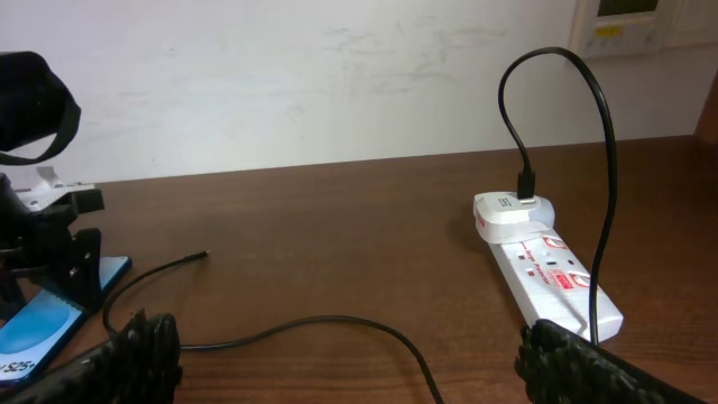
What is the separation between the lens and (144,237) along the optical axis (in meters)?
0.470

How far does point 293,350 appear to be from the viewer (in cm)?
29.6

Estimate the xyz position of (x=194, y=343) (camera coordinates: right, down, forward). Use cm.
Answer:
(-13.8, 12.3, 31.1)

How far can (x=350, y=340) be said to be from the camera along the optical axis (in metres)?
0.300

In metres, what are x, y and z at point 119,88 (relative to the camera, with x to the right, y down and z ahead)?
(-0.372, -0.177, 0.568)

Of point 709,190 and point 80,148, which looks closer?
point 709,190

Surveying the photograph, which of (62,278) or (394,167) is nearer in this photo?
(62,278)

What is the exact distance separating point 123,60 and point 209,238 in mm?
324

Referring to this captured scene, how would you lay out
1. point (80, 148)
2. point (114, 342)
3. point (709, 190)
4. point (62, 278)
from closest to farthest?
point (114, 342), point (62, 278), point (709, 190), point (80, 148)

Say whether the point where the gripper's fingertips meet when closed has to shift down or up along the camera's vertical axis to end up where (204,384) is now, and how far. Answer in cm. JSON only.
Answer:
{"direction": "down", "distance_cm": 10.5}

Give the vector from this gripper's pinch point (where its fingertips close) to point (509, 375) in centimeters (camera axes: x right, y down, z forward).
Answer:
(11.1, 9.1, 16.5)

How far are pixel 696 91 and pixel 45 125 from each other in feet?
2.754

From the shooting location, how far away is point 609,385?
6.5 cm

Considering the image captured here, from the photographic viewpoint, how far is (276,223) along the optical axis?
47.2 cm

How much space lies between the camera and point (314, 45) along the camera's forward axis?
1.760ft

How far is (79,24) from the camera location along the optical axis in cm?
52.4

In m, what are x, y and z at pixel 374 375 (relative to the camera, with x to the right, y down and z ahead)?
(0.014, 0.130, 0.270)

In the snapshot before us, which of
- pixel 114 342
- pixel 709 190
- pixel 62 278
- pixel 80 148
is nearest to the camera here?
pixel 114 342

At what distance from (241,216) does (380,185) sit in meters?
0.202

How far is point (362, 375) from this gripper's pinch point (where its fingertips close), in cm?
20.1

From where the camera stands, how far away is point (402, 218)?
45.6cm

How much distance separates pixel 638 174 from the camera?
50.1 cm

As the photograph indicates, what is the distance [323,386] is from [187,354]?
12.2 cm

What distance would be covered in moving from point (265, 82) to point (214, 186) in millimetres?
185

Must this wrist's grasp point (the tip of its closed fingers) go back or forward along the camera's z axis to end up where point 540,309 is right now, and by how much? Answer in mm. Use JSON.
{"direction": "forward", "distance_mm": 186}

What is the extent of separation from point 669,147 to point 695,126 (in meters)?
0.078

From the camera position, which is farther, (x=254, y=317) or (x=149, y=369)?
(x=254, y=317)
